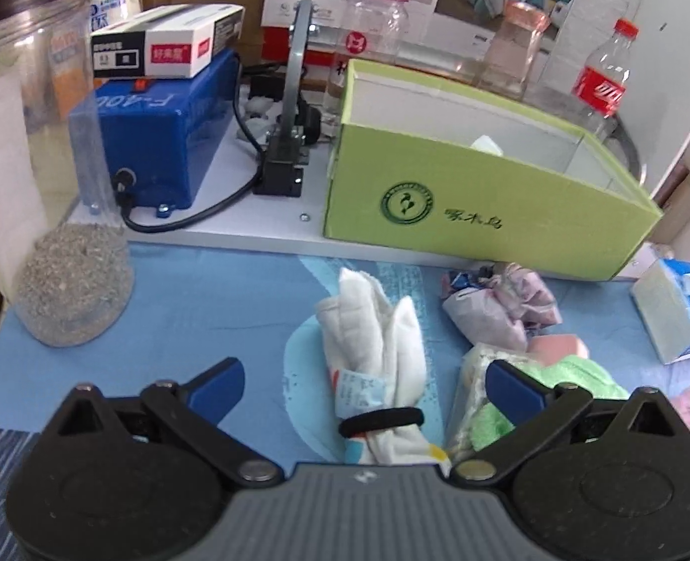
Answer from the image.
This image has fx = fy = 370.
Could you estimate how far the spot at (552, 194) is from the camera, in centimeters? 22.2 centimeters.
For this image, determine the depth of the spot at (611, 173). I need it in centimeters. 28.7 centimeters.
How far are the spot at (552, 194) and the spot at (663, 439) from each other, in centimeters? 20.8 centimeters.
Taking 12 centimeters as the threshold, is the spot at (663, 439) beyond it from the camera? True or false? False.
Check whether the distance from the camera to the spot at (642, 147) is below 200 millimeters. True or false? False.
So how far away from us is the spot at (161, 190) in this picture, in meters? 0.240 meters.
